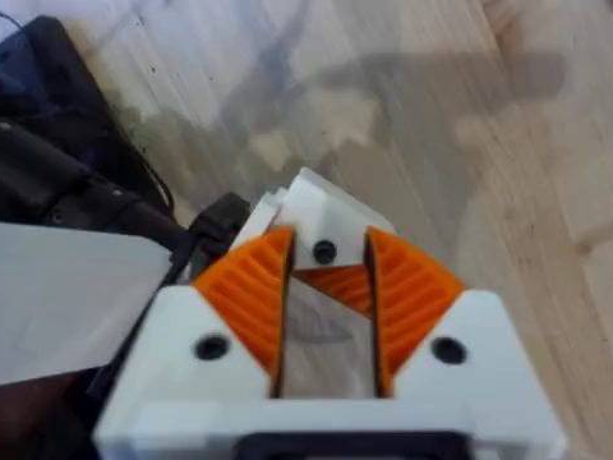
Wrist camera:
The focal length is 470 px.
The distance from the camera to the spot at (328,377) is 43.0 cm.
The z-distance from the camera to the spot at (227,436) is 9.6 cm.
Taking depth into account, the spot at (484,122) and the spot at (229,294) are 27.6 cm apart.
In this photo, of the spot at (240,442) and the spot at (484,122), the one closer to the camera is the spot at (240,442).
For the spot at (21,136) versus the spot at (229,294), closer to the camera is the spot at (229,294).
From the spot at (328,377) to the spot at (21,136) it is 31.6 cm.
Looking through the camera, the spot at (526,302) is about 37.9 cm away.
